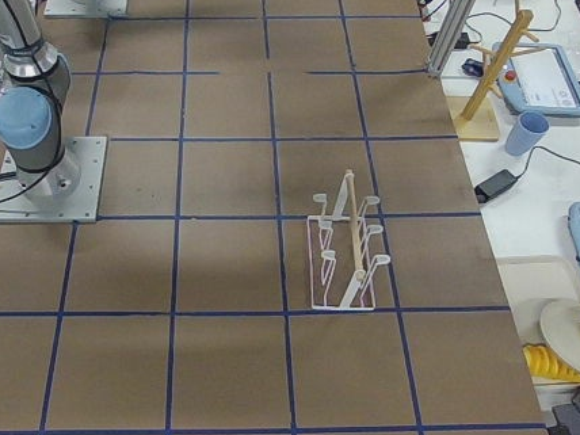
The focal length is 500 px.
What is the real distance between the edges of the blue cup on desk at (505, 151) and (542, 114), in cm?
12.5
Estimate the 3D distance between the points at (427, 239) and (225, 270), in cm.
47.0
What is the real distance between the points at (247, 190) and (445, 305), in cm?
51.4
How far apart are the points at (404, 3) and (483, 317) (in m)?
1.045
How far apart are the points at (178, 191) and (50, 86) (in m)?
0.366
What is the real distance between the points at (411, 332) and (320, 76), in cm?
75.9
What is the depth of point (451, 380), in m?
0.986
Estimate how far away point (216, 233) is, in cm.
116.1
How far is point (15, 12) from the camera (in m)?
0.949
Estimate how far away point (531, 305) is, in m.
1.142
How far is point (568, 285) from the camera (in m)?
1.170
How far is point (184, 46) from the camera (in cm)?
147.7
